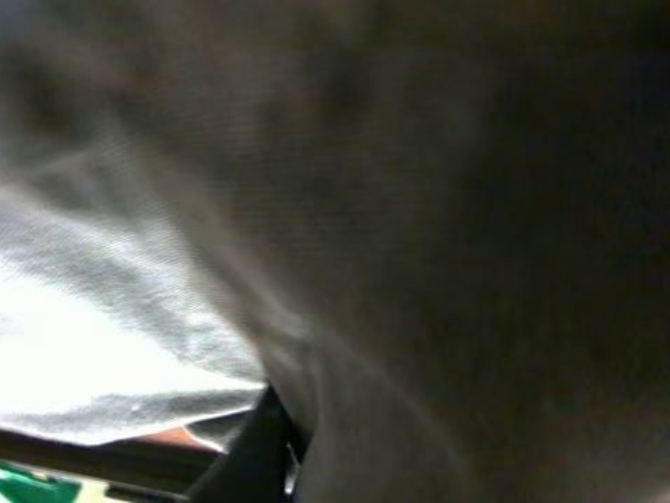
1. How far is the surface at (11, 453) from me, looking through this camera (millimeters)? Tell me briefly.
The range from the camera to the surface at (11, 453) is 240 millimetres.
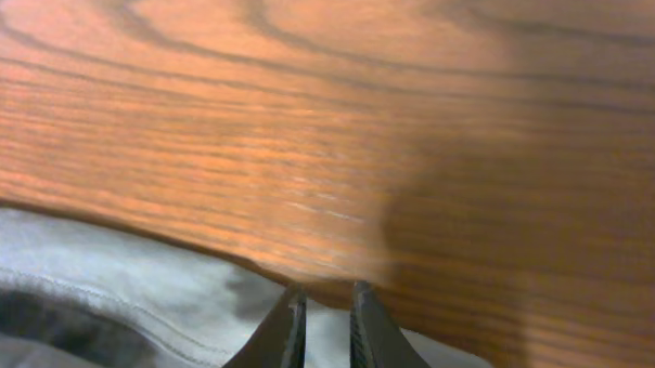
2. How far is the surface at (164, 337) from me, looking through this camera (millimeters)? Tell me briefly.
The range from the camera to the surface at (164, 337) is 154 millimetres.
